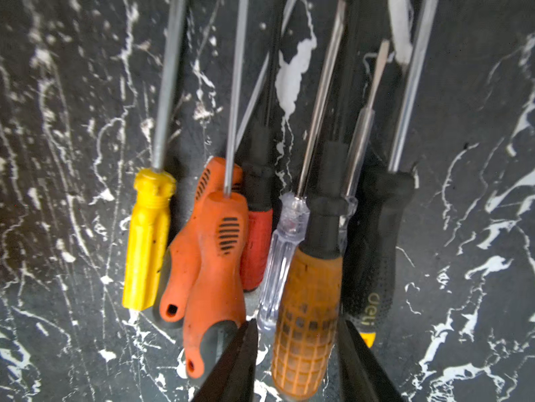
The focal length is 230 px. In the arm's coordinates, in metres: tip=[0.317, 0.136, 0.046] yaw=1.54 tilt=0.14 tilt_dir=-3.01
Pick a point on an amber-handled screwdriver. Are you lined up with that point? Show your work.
Amber-handled screwdriver: at (309, 313)
Spot straight below the gripper: (299, 332)
Error right in the image ≈ 0.004 m
Error up in the image ≈ 0.012 m
Image right, in the arm's axes = (cos(yaw), sin(yaw)) = (cos(1.54), sin(1.54)) = (0.031, 1.000)
Image up, in the arm's axes = (-sin(yaw), cos(yaw)) = (-1.000, 0.031)
Move = error right × image right + error up × image up = 0.004 × (0.031, 1.000) + 0.012 × (-1.000, 0.031) = (-0.012, 0.004) m
Target = tip + move = (0.317, 0.136) + (-0.012, 0.004) = (0.305, 0.140) m
Distance to move = √((-0.012)² + 0.004²) = 0.013 m
Lined up (within 0.02 m)? 0.013 < 0.02, so yes
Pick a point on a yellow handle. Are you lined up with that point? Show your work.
Yellow handle: at (147, 240)
Spot straight below the gripper: (299, 332)
Error right in the image ≈ -0.071 m
Error up in the image ≈ 0.030 m
Image right, in the arm's axes = (cos(yaw), sin(yaw)) = (cos(1.54), sin(1.54)) = (0.031, 1.000)
Image up, in the arm's axes = (-sin(yaw), cos(yaw)) = (-1.000, 0.031)
Move = error right × image right + error up × image up = -0.071 × (0.031, 1.000) + 0.030 × (-1.000, 0.031) = (-0.032, -0.070) m
Target = tip + move = (0.317, 0.136) + (-0.032, -0.070) = (0.285, 0.066) m
Distance to move = √((-0.032)² + (-0.070)²) = 0.077 m
Lined up (within 0.02 m)? 0.077 ≥ 0.02, so no
